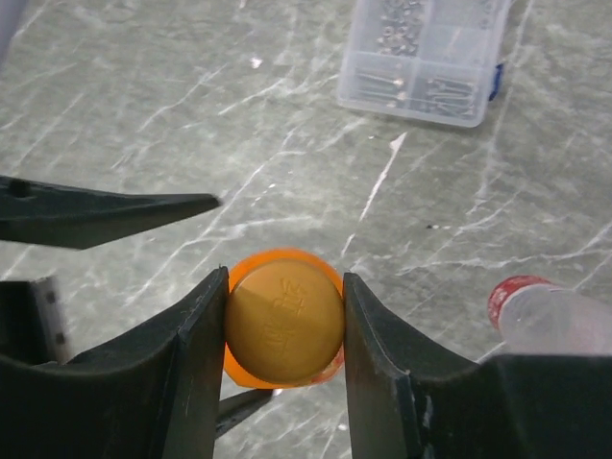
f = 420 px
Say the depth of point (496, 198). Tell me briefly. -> About 0.399 meters.
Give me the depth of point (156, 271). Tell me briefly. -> Roughly 0.481 meters from the viewpoint.
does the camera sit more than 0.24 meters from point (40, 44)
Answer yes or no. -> yes
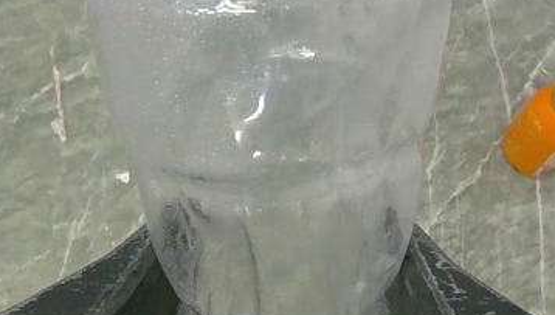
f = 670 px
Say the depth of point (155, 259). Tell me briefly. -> About 0.112 meters.
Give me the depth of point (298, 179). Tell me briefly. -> Roughly 0.093 meters from the viewpoint.
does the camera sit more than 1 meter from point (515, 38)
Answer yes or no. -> no
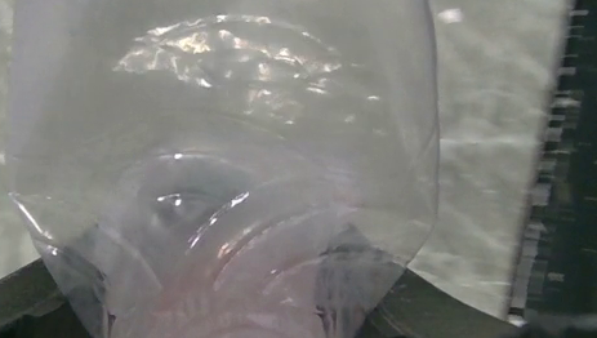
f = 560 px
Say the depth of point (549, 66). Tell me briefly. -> About 0.373 meters.
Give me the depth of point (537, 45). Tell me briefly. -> Roughly 0.374 meters from the viewpoint.
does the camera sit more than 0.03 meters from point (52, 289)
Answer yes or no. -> yes
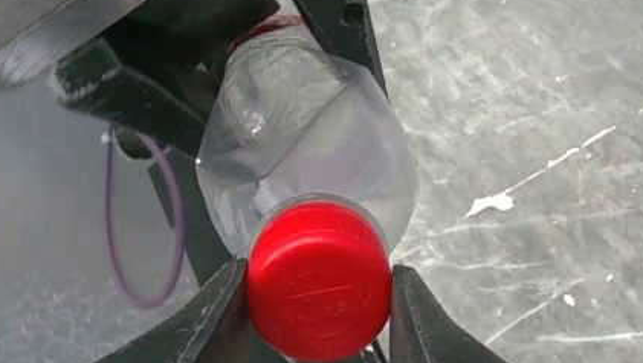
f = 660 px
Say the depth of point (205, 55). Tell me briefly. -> About 0.225 meters.
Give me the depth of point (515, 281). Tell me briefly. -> Roughly 0.444 meters from the viewpoint.
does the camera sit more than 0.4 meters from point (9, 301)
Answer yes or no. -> yes
